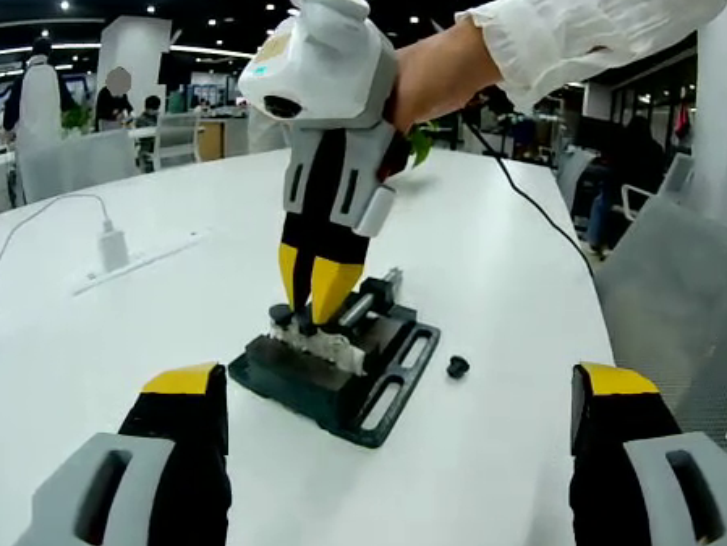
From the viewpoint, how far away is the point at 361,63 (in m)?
0.156

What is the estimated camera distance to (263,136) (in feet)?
5.350

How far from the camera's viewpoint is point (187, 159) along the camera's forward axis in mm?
2896

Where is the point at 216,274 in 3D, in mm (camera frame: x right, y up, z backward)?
(-190, -7, -413)

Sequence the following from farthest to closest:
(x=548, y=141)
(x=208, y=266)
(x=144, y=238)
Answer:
(x=548, y=141) → (x=144, y=238) → (x=208, y=266)

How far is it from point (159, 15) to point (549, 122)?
6870 mm

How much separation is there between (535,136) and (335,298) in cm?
504.6

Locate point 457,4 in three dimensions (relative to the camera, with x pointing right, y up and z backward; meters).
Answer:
(1.377, 4.061, -3.878)

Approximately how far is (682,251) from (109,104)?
196.20 inches

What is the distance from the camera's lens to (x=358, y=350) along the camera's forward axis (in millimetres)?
239

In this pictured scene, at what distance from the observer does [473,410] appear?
9.58 inches

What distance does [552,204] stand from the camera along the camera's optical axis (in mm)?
844

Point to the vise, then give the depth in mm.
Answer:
(348, 371), 223 mm

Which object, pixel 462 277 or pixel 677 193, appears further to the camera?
pixel 677 193

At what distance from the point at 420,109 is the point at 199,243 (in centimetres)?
42.5

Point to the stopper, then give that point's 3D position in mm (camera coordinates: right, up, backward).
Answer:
[459, 368], at (78, -82, -273)

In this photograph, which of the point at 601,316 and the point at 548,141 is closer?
the point at 601,316

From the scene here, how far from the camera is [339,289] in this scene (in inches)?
8.49

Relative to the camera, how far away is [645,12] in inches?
4.59
